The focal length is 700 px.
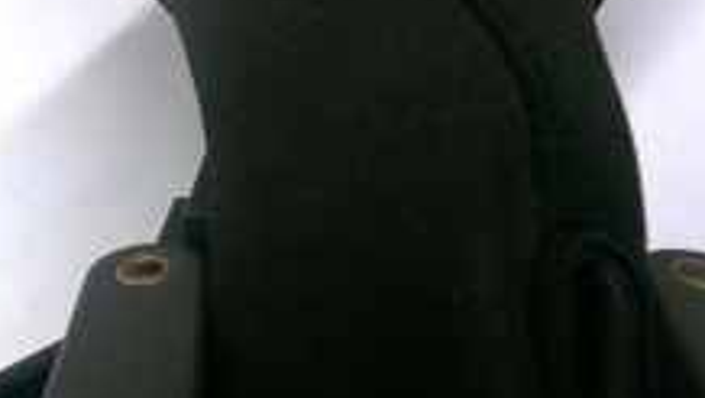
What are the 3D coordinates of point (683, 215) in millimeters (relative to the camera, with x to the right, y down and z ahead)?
(72, 3, 154)

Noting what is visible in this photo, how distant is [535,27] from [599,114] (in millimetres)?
12

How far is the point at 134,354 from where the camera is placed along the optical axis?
65mm

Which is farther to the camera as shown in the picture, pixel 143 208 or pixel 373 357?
pixel 143 208

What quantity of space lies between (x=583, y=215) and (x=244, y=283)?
0.04m

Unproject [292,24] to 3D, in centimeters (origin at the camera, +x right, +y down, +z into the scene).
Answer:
(-0.6, -1.9, 7.4)

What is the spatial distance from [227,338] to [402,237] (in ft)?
0.07

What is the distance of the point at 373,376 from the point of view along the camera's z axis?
7.1cm

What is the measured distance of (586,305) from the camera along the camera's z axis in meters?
0.07

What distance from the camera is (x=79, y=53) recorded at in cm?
15.8

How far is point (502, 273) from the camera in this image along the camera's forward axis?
2.87 inches

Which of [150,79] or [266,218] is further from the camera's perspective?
[150,79]

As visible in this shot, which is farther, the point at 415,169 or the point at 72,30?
the point at 72,30

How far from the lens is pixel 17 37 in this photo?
0.16 meters

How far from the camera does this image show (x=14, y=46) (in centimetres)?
15.8

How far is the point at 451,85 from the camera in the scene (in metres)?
0.07

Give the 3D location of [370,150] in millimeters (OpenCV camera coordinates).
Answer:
(2, -5, 72)

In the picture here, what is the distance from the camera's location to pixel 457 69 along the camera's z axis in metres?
0.07

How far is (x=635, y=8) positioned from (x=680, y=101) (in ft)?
0.08

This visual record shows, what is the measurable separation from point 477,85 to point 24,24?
127mm

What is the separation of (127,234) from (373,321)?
0.09 meters
